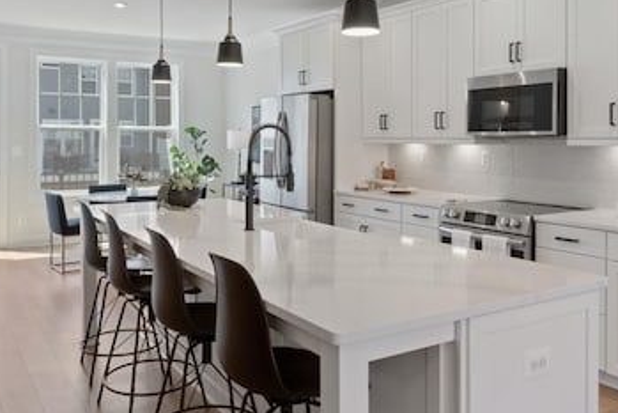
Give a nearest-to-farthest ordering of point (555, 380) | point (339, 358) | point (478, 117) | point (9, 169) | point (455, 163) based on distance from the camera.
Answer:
1. point (339, 358)
2. point (555, 380)
3. point (478, 117)
4. point (455, 163)
5. point (9, 169)

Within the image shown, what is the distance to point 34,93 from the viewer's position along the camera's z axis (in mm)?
7530

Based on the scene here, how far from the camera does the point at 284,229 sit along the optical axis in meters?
3.12

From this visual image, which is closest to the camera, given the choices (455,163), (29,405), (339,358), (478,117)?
(339,358)

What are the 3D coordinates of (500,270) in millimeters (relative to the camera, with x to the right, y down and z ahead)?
(669, 218, 2192)

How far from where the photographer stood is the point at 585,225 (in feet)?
11.2

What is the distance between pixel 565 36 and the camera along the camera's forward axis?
147 inches

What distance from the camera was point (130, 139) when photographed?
8.24 metres

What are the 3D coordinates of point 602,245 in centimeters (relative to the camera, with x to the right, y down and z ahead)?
(157, 20, 333)

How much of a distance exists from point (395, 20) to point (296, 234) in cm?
282

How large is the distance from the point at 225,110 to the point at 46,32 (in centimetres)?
257

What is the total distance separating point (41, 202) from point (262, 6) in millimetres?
3813

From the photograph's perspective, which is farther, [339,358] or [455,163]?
[455,163]

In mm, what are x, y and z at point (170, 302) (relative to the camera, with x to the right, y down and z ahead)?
(-524, 357, 2398)

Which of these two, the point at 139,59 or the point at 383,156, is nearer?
the point at 383,156

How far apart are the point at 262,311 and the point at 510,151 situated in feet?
10.9

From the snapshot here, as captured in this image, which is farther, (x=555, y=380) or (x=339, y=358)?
(x=555, y=380)

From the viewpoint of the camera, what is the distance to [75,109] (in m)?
7.86

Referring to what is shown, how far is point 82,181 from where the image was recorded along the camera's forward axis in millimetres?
8038

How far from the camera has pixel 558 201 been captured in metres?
4.27

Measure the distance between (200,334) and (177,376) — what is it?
1372 millimetres

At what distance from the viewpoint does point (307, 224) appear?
10.8 ft

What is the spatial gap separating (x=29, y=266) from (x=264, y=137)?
2801 mm
